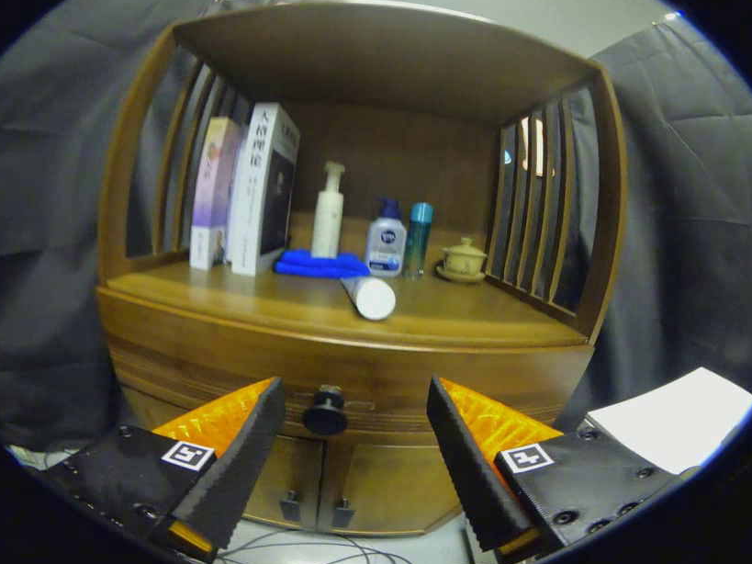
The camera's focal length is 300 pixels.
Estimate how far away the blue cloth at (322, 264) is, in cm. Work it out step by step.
Actual span: about 13.3 cm
Endpoints: (277, 261), (369, 268)
Span in the image = sqrt((369 - 277)^2 + (268 - 261)^2) = 92 px
Distance = focal length * actual span / span in the image = 300 * 13.3 / 92 = 43.4 cm
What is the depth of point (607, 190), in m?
0.24
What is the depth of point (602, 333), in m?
0.74
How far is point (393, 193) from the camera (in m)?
0.57
